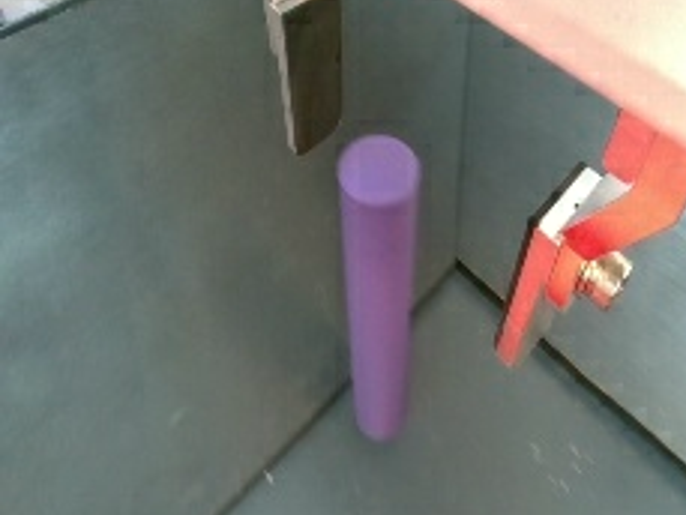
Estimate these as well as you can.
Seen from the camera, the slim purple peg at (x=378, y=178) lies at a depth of 186 mm.
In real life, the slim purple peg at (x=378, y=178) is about 147 mm long.
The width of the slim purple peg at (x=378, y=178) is 29 mm.
